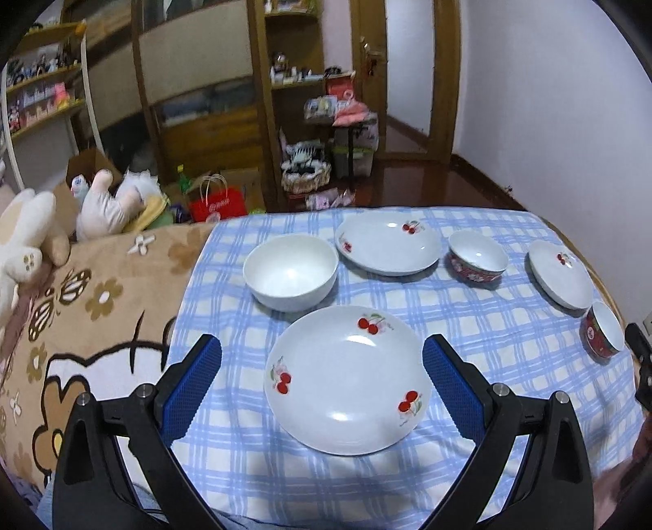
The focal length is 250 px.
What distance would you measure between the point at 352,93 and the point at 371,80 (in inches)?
10.43

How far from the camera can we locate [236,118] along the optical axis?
1.162 m

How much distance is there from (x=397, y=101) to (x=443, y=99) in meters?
0.410

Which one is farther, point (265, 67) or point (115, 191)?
point (265, 67)

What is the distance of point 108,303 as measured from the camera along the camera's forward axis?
1.205 ft

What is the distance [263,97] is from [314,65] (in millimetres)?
421

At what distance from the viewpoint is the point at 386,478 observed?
0.580 ft

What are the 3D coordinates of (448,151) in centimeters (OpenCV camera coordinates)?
(113.0, -103.1, 190.2)

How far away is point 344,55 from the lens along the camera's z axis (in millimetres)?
1319

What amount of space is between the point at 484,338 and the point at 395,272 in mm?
163

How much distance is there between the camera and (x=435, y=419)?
0.713 feet

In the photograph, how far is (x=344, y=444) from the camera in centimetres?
20.3

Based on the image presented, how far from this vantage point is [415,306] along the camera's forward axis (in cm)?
32.5

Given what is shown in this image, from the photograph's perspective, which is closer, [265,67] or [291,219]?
[291,219]

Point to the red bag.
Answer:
[219,204]

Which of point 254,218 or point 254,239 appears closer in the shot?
point 254,239

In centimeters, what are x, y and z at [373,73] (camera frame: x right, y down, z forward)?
(37.7, -141.7, 143.6)

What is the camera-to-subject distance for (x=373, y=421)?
0.741ft
